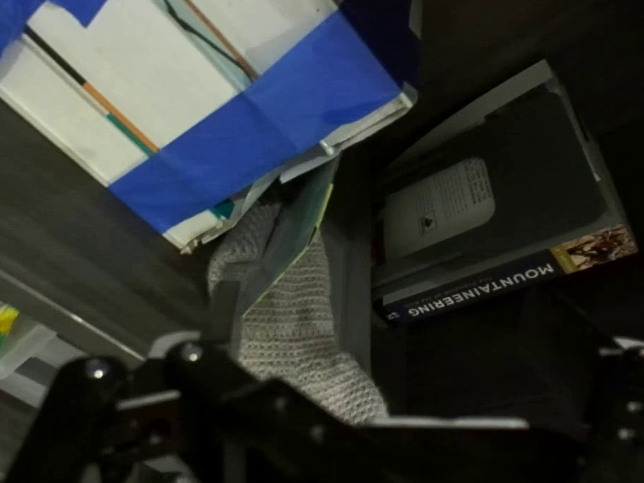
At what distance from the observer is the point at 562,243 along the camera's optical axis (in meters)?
0.41

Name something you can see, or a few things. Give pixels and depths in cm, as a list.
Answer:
- grey knitted animal (296,334): 39.7 cm
- mountaineering book (471,286): 45.9 cm

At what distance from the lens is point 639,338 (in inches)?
15.70

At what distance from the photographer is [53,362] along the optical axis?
1.630 feet

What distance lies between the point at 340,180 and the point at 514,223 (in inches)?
7.08

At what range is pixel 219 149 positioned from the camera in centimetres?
28.9

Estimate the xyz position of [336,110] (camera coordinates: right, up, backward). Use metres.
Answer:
(0.007, 0.068, -0.269)

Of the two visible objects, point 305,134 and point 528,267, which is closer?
point 305,134

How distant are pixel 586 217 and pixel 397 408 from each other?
22.6cm

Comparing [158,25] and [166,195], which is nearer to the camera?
[158,25]

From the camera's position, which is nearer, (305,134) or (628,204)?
(305,134)

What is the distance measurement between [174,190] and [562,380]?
242 mm

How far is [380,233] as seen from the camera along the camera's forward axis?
538 millimetres

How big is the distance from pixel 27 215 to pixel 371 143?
38.9cm

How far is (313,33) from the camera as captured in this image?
0.25 metres

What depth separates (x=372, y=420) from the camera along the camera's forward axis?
401 mm

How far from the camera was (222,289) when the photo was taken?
14.5 cm

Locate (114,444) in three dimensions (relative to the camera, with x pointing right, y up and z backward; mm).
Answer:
(-37, -36, -88)
